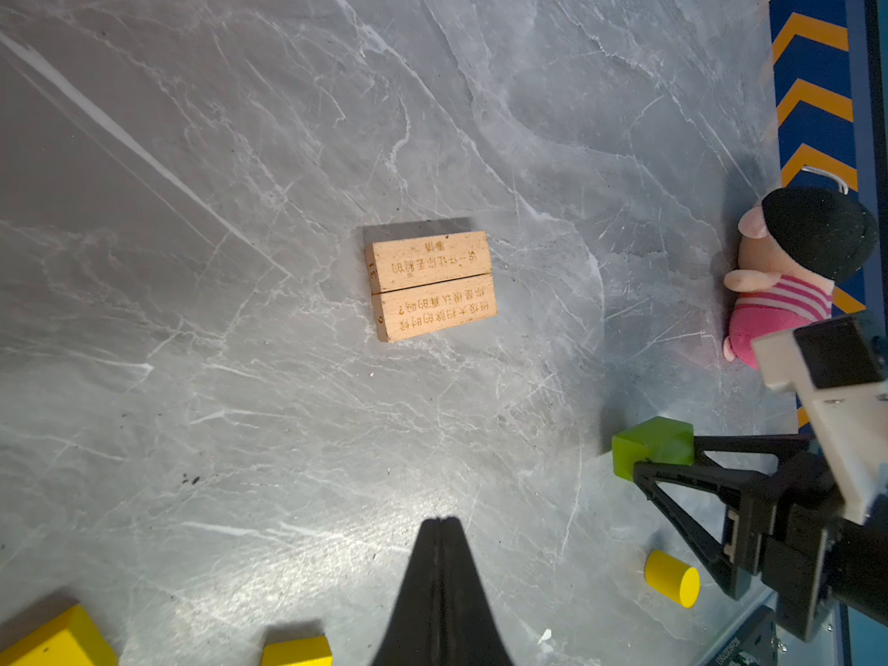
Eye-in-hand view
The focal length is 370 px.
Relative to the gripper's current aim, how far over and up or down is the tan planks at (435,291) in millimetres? 1 mm to the left / 8 mm up.
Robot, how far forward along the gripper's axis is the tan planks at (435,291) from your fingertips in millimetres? About 137 mm.
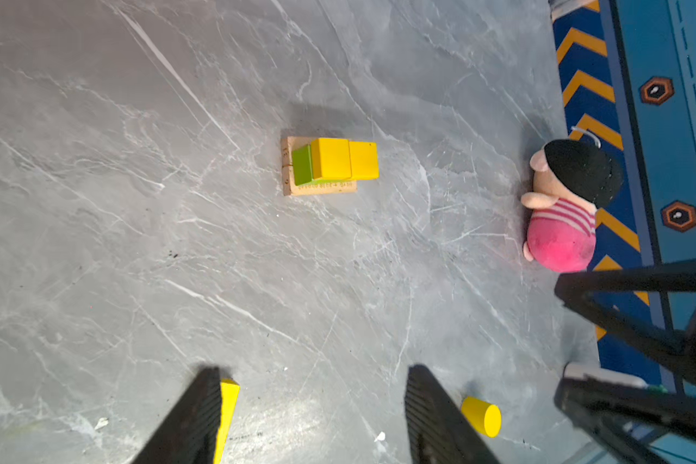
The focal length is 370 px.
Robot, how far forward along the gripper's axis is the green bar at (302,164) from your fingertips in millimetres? About 225 mm.
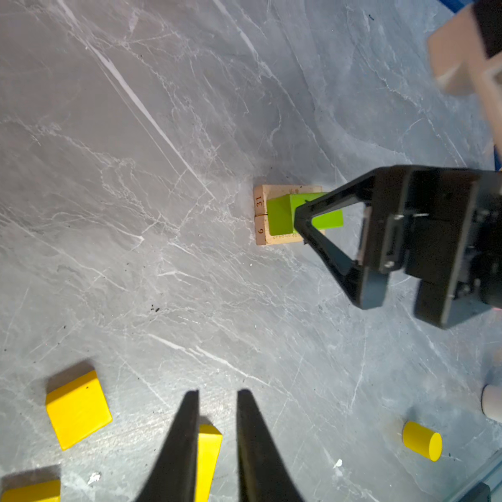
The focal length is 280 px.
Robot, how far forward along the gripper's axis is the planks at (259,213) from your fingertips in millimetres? About 178 mm.
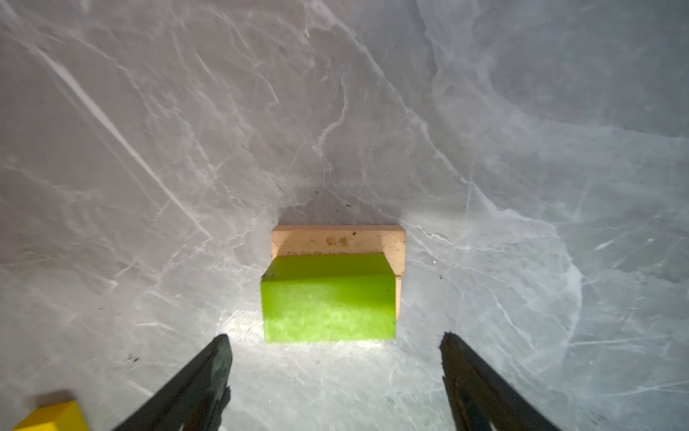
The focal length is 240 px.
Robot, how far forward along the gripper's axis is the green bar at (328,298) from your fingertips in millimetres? About 17 mm.
